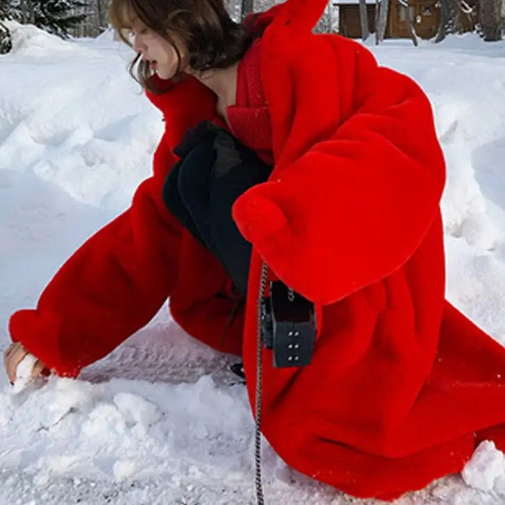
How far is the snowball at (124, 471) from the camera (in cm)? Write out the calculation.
Opposite edges: (112, 470), (136, 470)
Physical size ≈ 4.7 cm
Apparent size = 136 - 112 = 24 px
Focal length ≈ 700 px
Distance from the camera = focal length × physical size / apparent size = 700 × 4.7 / 24 = 137.1 cm
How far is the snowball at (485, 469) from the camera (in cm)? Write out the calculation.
Opposite edges: (494, 444), (466, 485)
Physical size ≈ 9.3 cm
Apparent size = √((494 - 466)² + (485 - 444)²) = 50 px
Distance from the camera = focal length × physical size / apparent size = 700 × 9.3 / 50 = 130.2 cm
